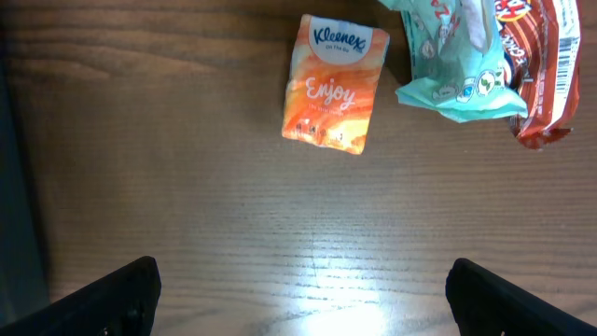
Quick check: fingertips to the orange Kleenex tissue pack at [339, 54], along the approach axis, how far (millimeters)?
112 millimeters.

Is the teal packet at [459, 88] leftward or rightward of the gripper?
Right.

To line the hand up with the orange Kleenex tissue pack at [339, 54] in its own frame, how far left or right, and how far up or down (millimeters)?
Right by 22 millimeters, up by 55 millimeters.

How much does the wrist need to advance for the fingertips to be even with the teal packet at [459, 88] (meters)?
0.091 meters.

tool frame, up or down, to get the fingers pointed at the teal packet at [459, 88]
Up.

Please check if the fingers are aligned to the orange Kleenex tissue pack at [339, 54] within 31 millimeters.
No.

